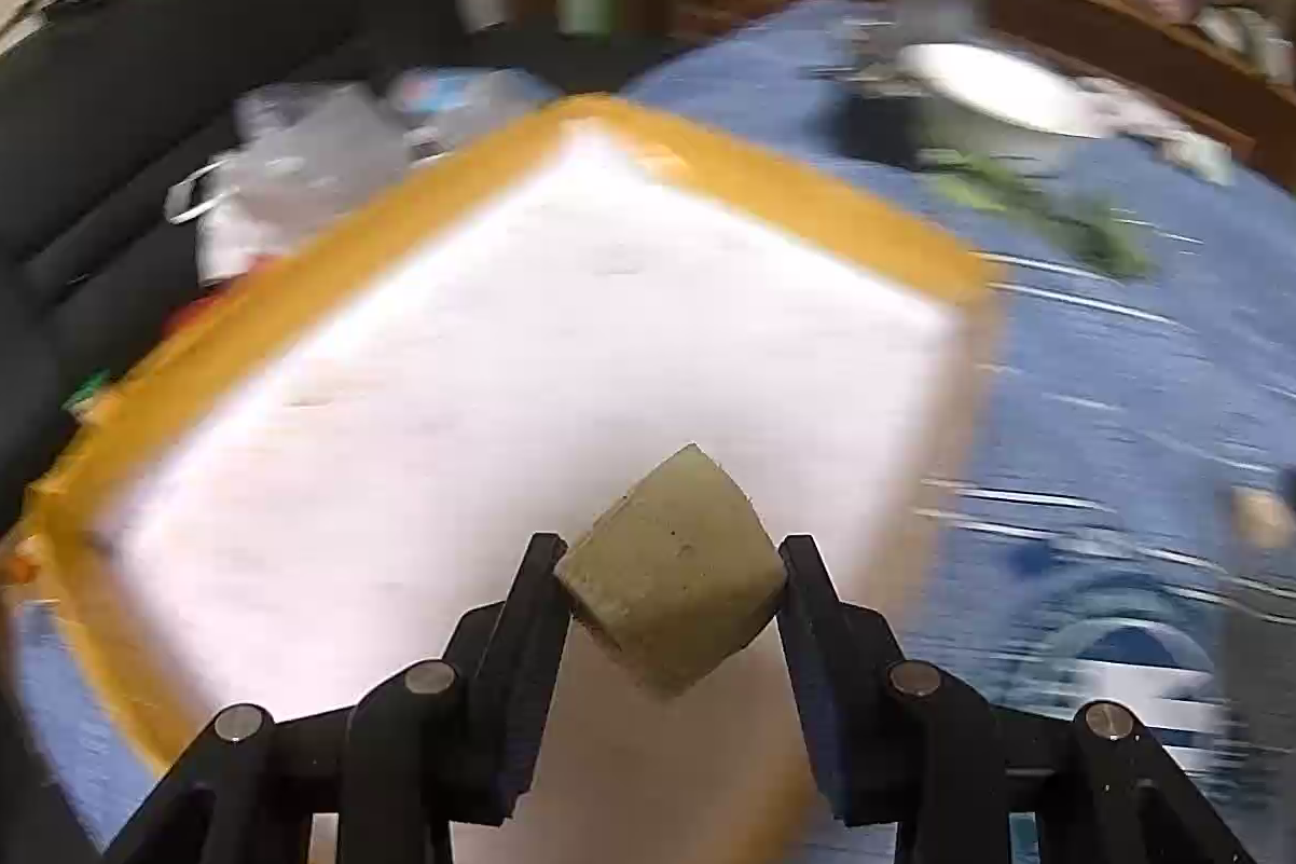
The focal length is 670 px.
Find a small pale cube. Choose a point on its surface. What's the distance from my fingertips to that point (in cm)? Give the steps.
Where the fingertips would meet: at (671, 553), depth ≈ 13.1 cm
Small pale cube: at (676, 577), depth ≈ 10.1 cm
Forward = object depth - fingertip depth = 10.1 - 13.1 = -3.0 cm
Right of the fingertips ≈ 0.1 cm
Down from the fingertips ≈ -0.4 cm
Distance = sqrt(forward^2 + right^2 + down^2) = sqrt((-3.0)^2 + 0.1^2 + (-0.4)^2) = 3.0 cm
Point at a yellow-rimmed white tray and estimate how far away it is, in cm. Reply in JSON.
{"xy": [334, 466], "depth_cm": 21.3}
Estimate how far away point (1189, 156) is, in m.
0.456
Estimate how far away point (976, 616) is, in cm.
19.4
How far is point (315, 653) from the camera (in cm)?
16.8
